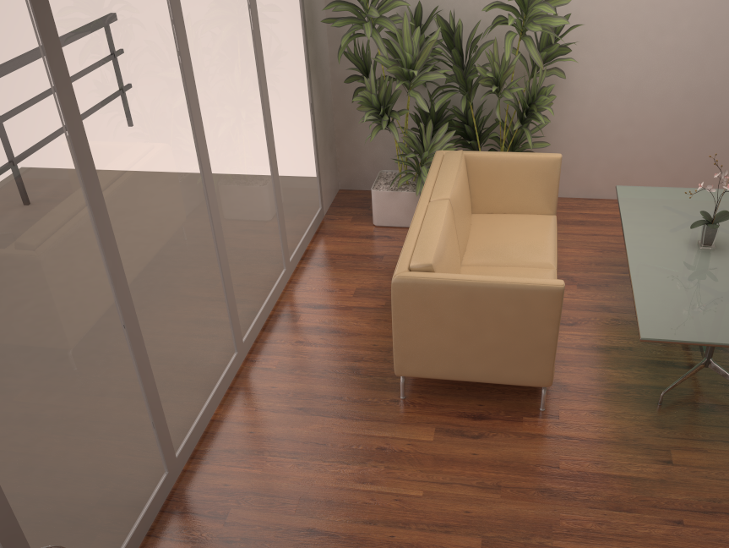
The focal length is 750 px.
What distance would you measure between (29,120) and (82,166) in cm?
31

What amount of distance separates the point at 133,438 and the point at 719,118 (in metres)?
4.95

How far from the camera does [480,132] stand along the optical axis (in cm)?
594

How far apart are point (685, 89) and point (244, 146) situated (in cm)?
347

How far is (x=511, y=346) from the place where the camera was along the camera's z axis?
386 cm

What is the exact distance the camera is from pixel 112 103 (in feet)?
10.1

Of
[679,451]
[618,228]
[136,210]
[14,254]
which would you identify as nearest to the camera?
[14,254]

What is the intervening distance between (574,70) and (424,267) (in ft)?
9.45

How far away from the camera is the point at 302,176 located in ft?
18.6

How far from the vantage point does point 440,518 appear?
341 cm

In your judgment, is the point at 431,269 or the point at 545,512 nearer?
the point at 545,512

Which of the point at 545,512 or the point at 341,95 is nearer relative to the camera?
the point at 545,512

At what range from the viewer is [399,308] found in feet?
12.8

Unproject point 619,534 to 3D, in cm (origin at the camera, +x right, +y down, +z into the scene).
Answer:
(116, 118, 326)

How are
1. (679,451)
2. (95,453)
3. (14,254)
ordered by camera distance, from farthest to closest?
(679,451) > (95,453) > (14,254)

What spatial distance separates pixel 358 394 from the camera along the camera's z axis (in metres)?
4.26

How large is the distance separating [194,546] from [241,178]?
2.12 meters

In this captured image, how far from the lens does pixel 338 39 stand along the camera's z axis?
6175mm

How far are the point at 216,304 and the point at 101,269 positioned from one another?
1182mm

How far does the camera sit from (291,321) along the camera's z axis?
16.3ft

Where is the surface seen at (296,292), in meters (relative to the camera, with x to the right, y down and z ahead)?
(-0.48, 0.13, 5.30)

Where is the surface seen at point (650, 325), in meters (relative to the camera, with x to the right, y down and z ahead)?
(1.44, 0.26, 3.72)

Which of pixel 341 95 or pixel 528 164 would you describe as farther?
pixel 341 95
